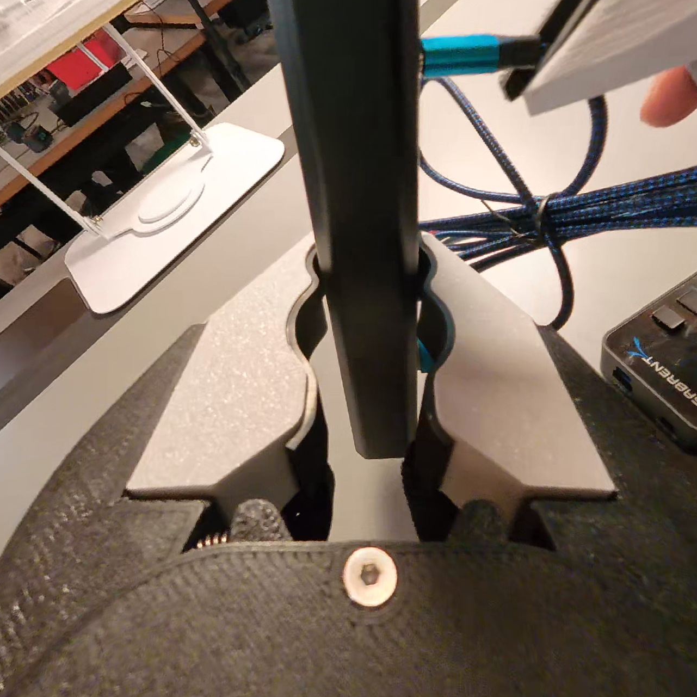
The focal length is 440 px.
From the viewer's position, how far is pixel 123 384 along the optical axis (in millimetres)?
327

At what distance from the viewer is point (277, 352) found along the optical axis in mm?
89

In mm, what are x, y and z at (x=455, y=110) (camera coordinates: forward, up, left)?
(324, 198, -88)

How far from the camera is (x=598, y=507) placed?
64 mm

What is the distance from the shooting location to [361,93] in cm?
6.8

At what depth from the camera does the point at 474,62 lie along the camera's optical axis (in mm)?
75

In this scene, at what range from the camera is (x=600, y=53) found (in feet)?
0.219

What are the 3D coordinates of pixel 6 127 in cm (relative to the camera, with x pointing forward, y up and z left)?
(124.3, 66.7, 99.4)

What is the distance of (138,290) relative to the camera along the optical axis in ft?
1.228

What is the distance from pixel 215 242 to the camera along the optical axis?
36.9 centimetres

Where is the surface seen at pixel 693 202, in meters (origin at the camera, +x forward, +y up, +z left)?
(0.085, 0.032, -0.073)

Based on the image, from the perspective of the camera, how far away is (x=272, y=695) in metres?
0.049
